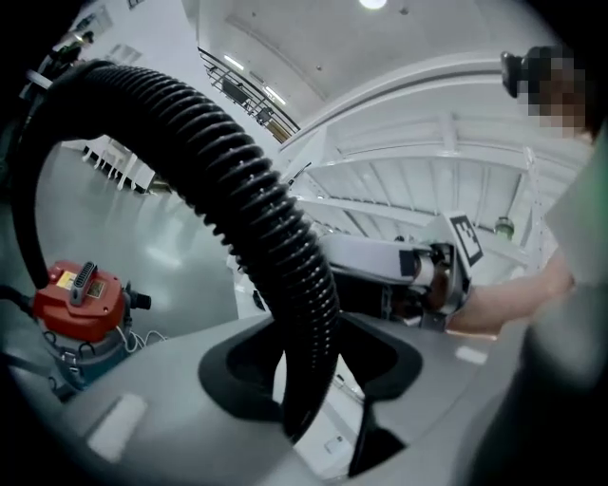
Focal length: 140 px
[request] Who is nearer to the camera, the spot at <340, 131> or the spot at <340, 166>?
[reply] The spot at <340, 166>.
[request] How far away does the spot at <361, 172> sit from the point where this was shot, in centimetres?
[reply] Around 109 cm.
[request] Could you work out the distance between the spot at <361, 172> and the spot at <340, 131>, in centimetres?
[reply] Around 121 cm.
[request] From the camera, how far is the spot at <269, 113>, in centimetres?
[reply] Around 349 cm.
